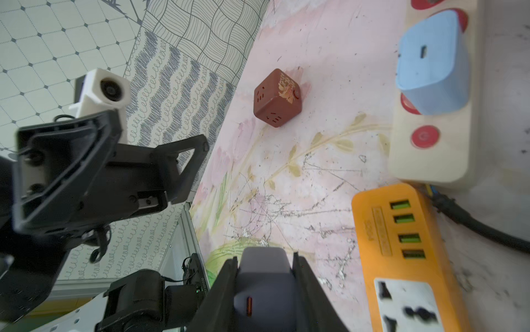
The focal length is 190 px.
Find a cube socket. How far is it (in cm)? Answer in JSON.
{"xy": [277, 95], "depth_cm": 26.4}
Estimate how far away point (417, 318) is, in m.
0.12
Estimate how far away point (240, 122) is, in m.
0.46
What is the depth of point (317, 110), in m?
0.27
